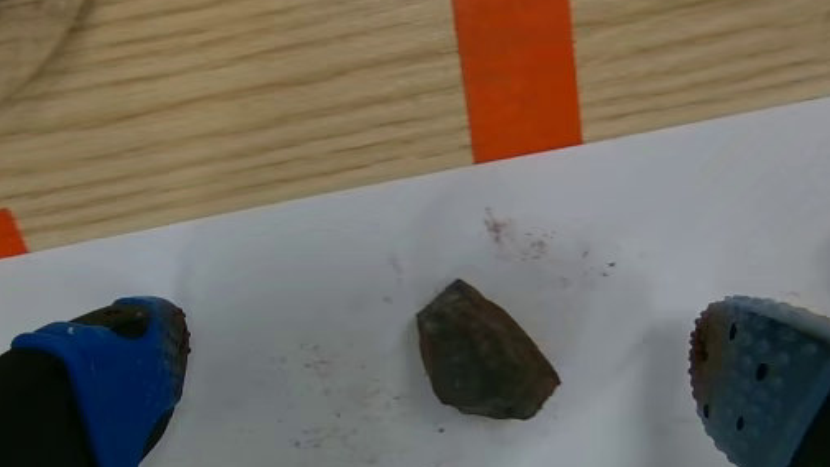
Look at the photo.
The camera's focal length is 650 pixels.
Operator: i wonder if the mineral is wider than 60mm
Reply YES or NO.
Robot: NO
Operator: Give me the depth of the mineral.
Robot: approx. 108mm
